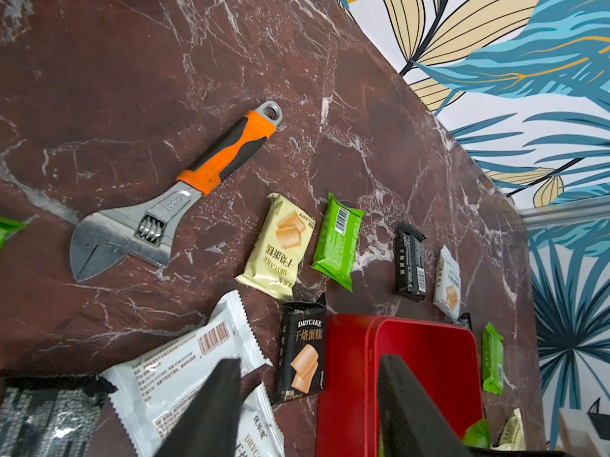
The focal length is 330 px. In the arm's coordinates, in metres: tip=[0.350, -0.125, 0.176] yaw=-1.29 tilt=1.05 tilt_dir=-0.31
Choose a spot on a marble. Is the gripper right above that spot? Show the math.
Marble: pixel (65, 33)
Spot straight below the gripper: (127, 336)
Offset right in the picture: about -0.066 m
Offset up in the picture: about 0.175 m
Picture right, in the arm's axes = (cos(yaw), sin(yaw)) = (cos(-1.29), sin(-1.29)) = (0.277, -0.961)
Picture up, in the arm's axes = (-sin(yaw), cos(yaw)) = (0.961, 0.277)
Move = offset right * picture right + offset up * picture up = -0.066 * (0.277, -0.961) + 0.175 * (0.961, 0.277) = (0.150, 0.112) m
New position = tip + move = (0.350, -0.125) + (0.150, 0.112) = (0.500, -0.013) m
Distance to move = sqrt(0.150^2 + 0.112^2) = 0.187 m
Lined up (within 0.02 m)? 0.187 >= 0.02, so no
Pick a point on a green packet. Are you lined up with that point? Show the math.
Green packet: pixel (334, 259)
Spot straight below the gripper: (127, 336)
Offset right in the picture: about 0.168 m
Offset up in the picture: about 0.056 m
Picture right, in the arm's axes = (cos(yaw), sin(yaw)) = (cos(-1.29), sin(-1.29)) = (0.277, -0.961)
Picture up, in the arm's axes = (-sin(yaw), cos(yaw)) = (0.961, 0.277)
Move = offset right * picture right + offset up * picture up = 0.168 * (0.277, -0.961) + 0.056 * (0.961, 0.277) = (0.100, -0.146) m
New position = tip + move = (0.350, -0.125) + (0.100, -0.146) = (0.450, -0.271) m
Distance to move = sqrt(0.100^2 + (-0.146)^2) = 0.177 m
Lined up (within 0.02 m)? 0.177 >= 0.02, so no
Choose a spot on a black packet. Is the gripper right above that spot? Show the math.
Black packet: pixel (305, 316)
Spot straight below the gripper: (127, 336)
Offset right in the picture: about 0.127 m
Offset up in the picture: about 0.009 m
Picture right, in the arm's axes = (cos(yaw), sin(yaw)) = (cos(-1.29), sin(-1.29)) = (0.277, -0.961)
Picture up, in the arm's axes = (-sin(yaw), cos(yaw)) = (0.961, 0.277)
Move = offset right * picture right + offset up * picture up = 0.127 * (0.277, -0.961) + 0.009 * (0.961, 0.277) = (0.044, -0.120) m
New position = tip + move = (0.350, -0.125) + (0.044, -0.120) = (0.394, -0.245) m
Distance to move = sqrt(0.044^2 + (-0.120)^2) = 0.128 m
Lined up (within 0.02 m)? 0.128 >= 0.02, so no
